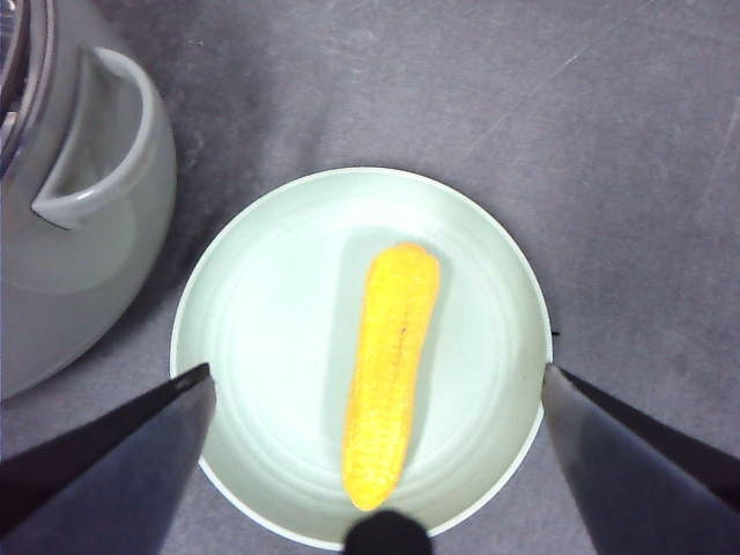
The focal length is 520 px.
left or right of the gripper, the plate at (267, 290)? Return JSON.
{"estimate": "left"}
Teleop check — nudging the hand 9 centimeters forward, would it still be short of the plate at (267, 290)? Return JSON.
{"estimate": true}
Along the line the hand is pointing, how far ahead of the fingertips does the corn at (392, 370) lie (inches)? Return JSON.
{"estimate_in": 4.2}
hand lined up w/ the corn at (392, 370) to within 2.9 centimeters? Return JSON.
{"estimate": false}
